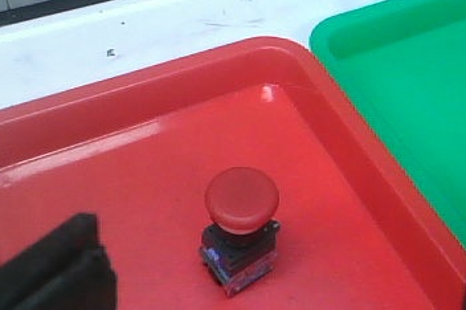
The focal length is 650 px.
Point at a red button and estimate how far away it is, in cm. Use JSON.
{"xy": [240, 198], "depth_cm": 33.3}
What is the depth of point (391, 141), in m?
0.431
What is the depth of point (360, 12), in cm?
51.9
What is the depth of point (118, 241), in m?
0.393
